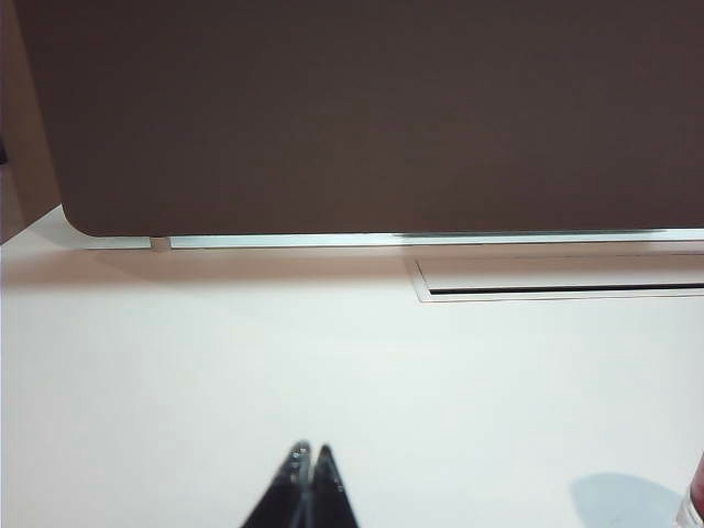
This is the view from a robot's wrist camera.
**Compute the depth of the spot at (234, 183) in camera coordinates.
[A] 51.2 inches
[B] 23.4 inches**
B

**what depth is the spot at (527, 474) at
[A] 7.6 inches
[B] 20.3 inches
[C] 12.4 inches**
C

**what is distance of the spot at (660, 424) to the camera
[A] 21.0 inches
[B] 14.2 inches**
B

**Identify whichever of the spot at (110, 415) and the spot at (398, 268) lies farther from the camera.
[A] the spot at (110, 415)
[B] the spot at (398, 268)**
B

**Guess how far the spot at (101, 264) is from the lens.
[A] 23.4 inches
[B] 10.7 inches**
A

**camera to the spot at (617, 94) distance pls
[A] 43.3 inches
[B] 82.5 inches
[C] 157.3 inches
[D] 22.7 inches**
D

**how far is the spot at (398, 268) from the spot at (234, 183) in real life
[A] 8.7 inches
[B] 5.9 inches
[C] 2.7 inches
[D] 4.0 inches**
A

